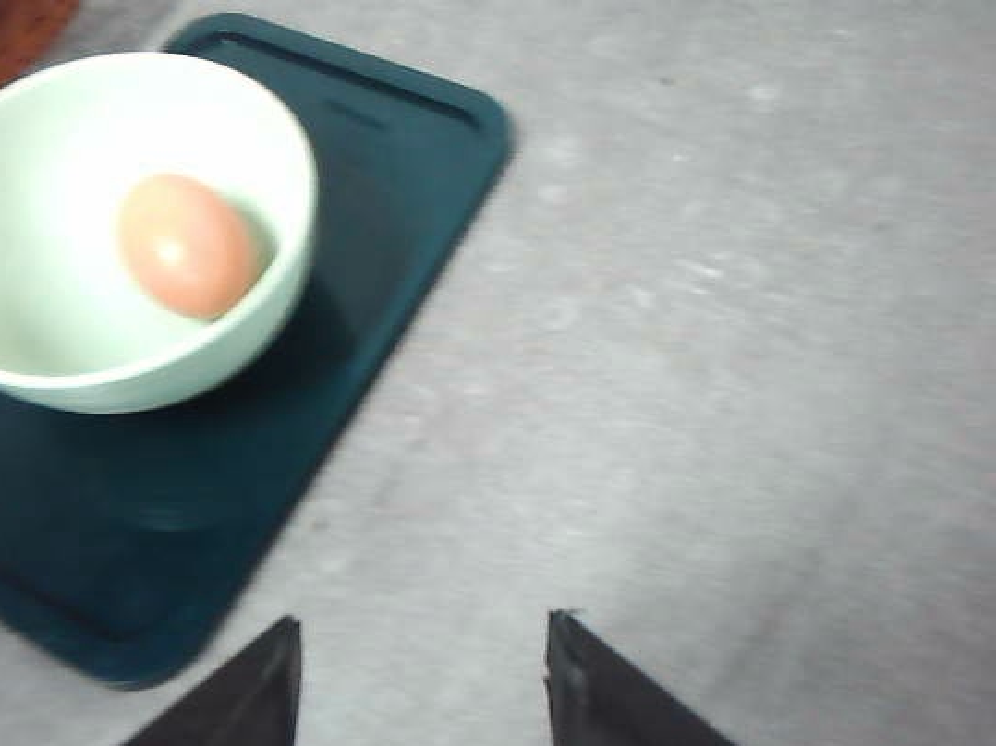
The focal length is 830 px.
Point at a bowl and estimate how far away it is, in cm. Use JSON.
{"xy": [4, 276], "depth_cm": 28.7}
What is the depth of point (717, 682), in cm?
24.9
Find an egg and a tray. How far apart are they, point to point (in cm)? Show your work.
Egg: at (189, 250), depth ≈ 27.5 cm
Tray: at (106, 534), depth ≈ 27.7 cm
Offset across the image ≈ 9.8 cm
Depth offset = 27.7 − 27.5 = 0.2 cm
Distance = √(offset across the image² + depth offset²) = √(9.8² + 0.2²) = 9.8 cm
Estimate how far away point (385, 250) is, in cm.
32.2
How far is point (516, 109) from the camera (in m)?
0.355
